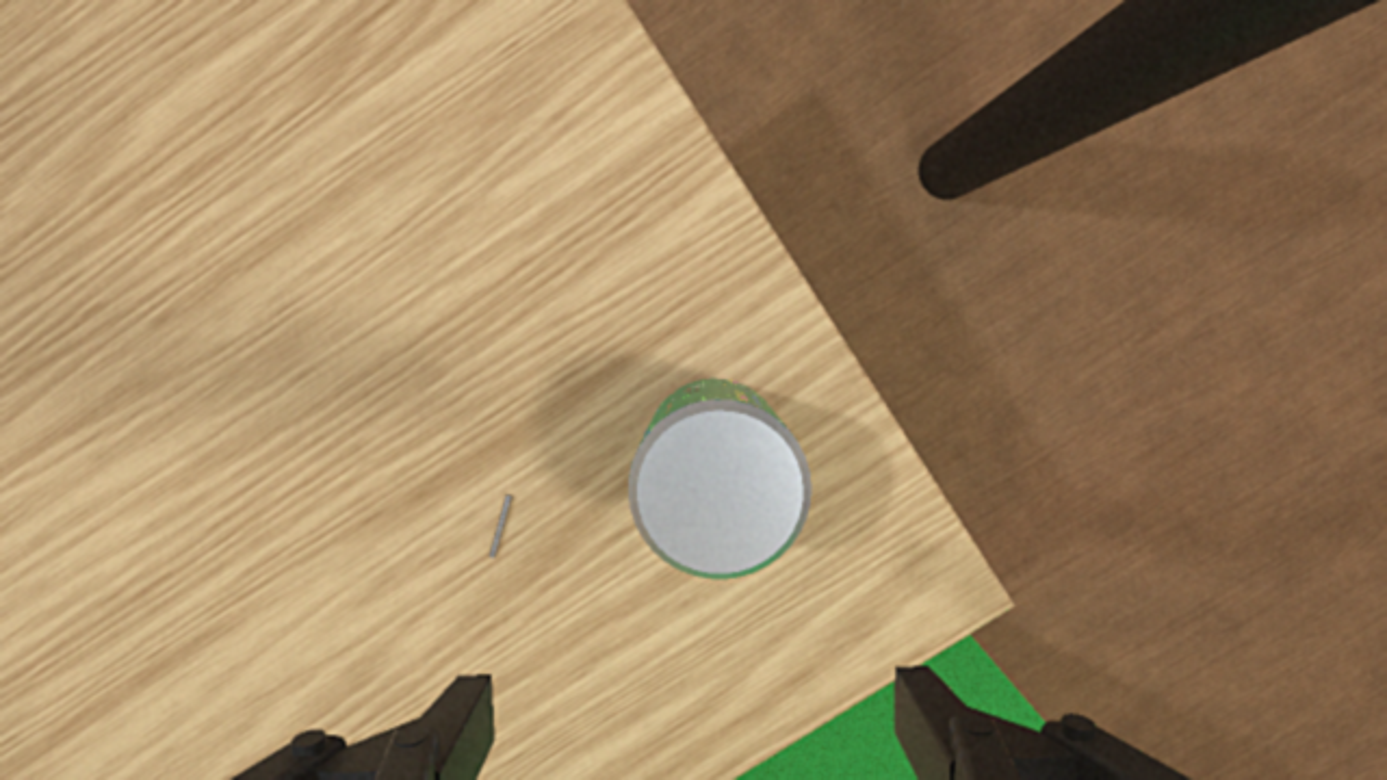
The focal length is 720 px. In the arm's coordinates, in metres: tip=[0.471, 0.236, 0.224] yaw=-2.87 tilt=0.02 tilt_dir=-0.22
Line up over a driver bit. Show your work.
Driver bit: at (501, 525)
Spot straight below the gripper: (696, 495)
Offset right in the picture ~ -0.108 m
Offset up in the picture ~ -0.042 m
Picture right, in the arm's axes = (cos(yaw), sin(yaw)) = (cos(-2.87), sin(-2.87)) = (-0.963, -0.268)
Picture up, in the arm's axes = (-sin(yaw), cos(yaw)) = (0.268, -0.963)
Move = offset right * picture right + offset up * picture up = -0.108 * (-0.963, -0.268) + (-0.042) * (0.268, -0.963) = (0.093, 0.069) m
Goal = tip + move = (0.471, 0.236) + (0.093, 0.069) = (0.564, 0.305) m
Distance to move = sqrt(0.093**2 + 0.069**2) = 0.116 m
Already lined up (within 0.02 m)? 0.116 >= 0.02, so no
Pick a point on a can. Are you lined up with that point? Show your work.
Can: at (718, 482)
Spot straight below the gripper: (696, 495)
Offset right in the picture ~ 0.009 m
Offset up in the picture ~ 0.005 m
Picture right, in the arm's axes = (cos(yaw), sin(yaw)) = (cos(-2.87), sin(-2.87)) = (-0.963, -0.268)
Picture up, in the arm's axes = (-sin(yaw), cos(yaw)) = (0.268, -0.963)
Move = offset right * picture right + offset up * picture up = 0.009 * (-0.963, -0.268) + 0.005 * (0.268, -0.963) = (-0.007, -0.007) m
Goal = tip + move = (0.471, 0.236) + (-0.007, -0.007) = (0.464, 0.229) m
Distance to move = sqrt((-0.007)**2 + (-0.007)**2) = 0.010 m
Lined up (within 0.02 m)? 0.010 < 0.02, so yes
